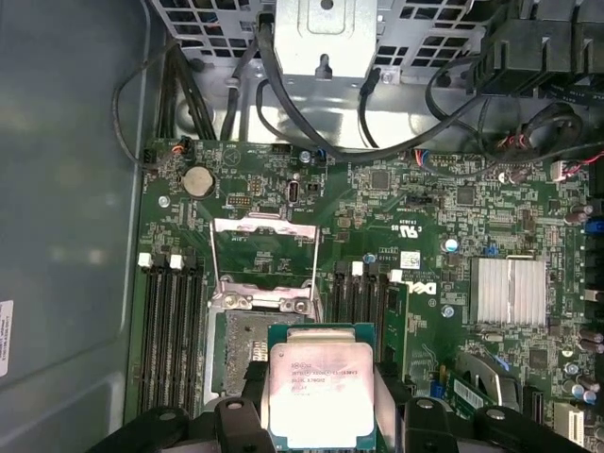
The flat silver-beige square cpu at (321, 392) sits 6.0 inches from the camera.
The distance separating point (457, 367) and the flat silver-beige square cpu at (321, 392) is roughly 4.4 inches.
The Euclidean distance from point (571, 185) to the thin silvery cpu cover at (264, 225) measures 8.3 inches.
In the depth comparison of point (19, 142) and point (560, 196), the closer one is point (19, 142).
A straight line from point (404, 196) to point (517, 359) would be 5.1 inches long.
